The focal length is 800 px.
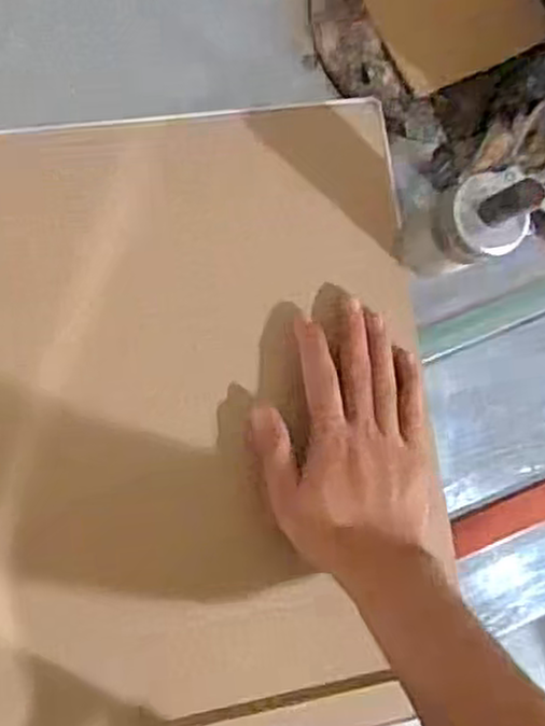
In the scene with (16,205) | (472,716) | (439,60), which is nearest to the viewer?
(472,716)

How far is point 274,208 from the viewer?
1.963ft

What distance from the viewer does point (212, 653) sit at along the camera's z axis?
1.794 ft

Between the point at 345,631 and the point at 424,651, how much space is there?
0.059 m

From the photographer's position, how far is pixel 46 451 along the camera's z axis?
545 mm

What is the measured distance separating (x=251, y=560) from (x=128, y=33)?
0.393 m

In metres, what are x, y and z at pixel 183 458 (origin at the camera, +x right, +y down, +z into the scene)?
(-0.064, 0.068, 0.566)

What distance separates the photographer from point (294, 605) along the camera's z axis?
0.547 m

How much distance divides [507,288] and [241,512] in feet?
0.894

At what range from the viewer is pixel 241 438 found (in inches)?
22.45

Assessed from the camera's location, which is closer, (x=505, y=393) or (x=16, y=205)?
(x=16, y=205)

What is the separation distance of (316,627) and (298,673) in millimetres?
33

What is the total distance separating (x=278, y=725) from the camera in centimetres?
53.9

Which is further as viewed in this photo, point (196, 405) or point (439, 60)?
point (439, 60)

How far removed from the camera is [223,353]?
1.908 ft

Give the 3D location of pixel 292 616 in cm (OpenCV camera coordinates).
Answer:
(1.3, 17.3, 54.6)

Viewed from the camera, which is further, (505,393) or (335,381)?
(505,393)

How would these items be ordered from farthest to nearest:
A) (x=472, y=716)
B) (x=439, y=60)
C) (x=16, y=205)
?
(x=439, y=60), (x=16, y=205), (x=472, y=716)

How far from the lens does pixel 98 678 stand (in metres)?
0.533

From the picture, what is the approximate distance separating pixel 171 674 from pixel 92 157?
36.8 cm

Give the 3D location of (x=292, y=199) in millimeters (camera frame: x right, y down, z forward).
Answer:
(13, -120, 601)

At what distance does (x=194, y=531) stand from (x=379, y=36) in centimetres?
40.3

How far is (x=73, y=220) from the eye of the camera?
0.564 m
